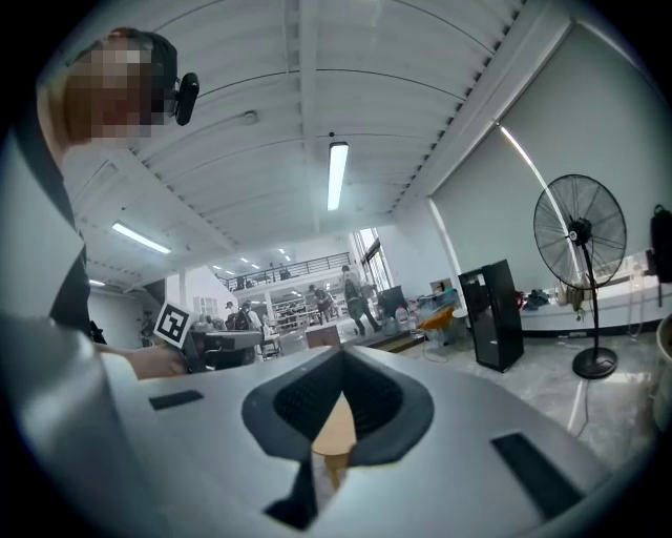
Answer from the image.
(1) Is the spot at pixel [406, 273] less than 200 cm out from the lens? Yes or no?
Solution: no
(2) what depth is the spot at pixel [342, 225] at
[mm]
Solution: roughly 3519 mm
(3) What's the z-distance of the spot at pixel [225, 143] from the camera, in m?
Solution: roughly 1.160 m
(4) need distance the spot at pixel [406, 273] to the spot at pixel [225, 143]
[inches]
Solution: roughly 167.8 in
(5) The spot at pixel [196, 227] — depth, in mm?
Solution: roughly 1992 mm
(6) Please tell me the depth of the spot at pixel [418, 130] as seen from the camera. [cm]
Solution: roughly 158.8 cm
